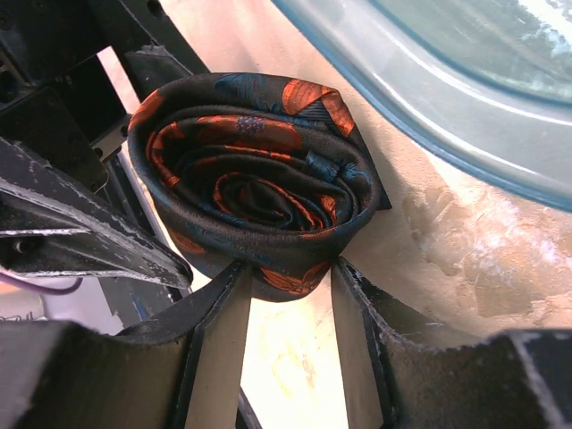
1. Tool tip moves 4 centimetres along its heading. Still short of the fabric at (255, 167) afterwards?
Nope.
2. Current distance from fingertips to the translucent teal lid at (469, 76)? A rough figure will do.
10 centimetres.
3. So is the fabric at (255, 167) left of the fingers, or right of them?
Left.
